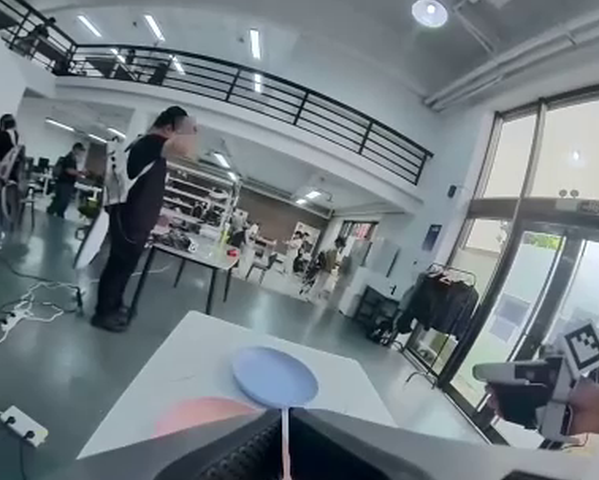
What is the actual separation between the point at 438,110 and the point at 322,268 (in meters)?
4.246

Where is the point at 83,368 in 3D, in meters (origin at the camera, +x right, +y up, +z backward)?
(-1.329, -0.719, -0.992)

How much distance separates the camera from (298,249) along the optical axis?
574.7cm

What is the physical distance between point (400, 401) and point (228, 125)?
4.665m

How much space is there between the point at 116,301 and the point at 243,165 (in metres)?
5.026

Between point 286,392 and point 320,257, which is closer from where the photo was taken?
point 286,392

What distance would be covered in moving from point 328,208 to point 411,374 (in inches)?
177.72

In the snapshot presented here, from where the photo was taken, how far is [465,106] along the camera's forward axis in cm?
408.7

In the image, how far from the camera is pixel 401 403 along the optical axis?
6.668 feet

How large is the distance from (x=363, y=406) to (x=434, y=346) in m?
3.558

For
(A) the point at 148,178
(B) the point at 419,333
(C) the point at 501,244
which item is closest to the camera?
(A) the point at 148,178

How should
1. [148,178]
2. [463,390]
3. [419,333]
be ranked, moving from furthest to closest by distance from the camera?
[419,333] → [463,390] → [148,178]

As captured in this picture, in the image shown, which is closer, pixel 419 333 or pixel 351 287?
pixel 419 333

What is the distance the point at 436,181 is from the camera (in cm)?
428.4

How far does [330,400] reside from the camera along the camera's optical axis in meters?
0.581

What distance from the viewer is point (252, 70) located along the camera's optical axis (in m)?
4.076

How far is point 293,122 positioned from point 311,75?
3.377ft

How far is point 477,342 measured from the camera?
251.8 cm

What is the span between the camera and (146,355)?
1381 mm

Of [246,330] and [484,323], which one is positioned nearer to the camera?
[246,330]

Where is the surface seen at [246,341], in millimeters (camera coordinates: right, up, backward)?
(-178, -338, -741)

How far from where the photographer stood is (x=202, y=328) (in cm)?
70.8

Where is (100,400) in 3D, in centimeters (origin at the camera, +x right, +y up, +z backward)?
(-108.8, -81.8, -85.8)
